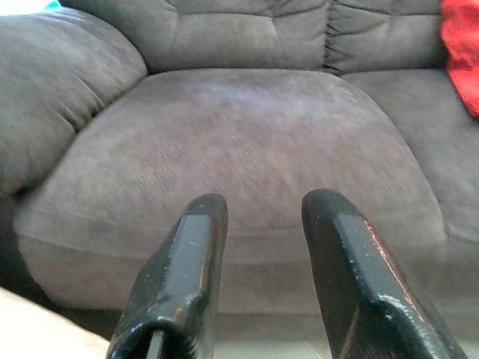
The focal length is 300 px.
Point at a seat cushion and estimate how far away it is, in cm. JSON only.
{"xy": [260, 137], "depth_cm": 39.5}
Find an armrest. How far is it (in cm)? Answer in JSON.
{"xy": [67, 63], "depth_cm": 45.5}
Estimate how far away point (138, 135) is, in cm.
40.3
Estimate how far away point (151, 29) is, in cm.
68.9
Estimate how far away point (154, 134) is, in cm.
40.4
